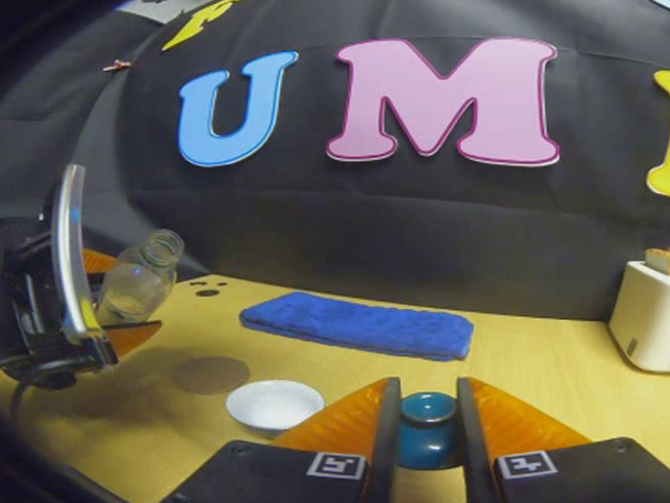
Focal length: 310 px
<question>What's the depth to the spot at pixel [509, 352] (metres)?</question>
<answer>Roughly 0.351 metres.</answer>
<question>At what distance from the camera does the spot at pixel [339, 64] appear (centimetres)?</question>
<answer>Roughly 47.4 centimetres from the viewpoint.</answer>
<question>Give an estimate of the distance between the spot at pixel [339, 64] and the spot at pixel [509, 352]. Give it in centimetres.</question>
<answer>~62.4 centimetres</answer>
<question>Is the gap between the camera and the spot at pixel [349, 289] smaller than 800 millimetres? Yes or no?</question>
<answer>yes</answer>
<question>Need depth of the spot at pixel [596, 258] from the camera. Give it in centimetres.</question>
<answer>Somewhere near 38.3 centimetres.</answer>
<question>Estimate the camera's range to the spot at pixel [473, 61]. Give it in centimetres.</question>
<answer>Approximately 37.4 centimetres.</answer>
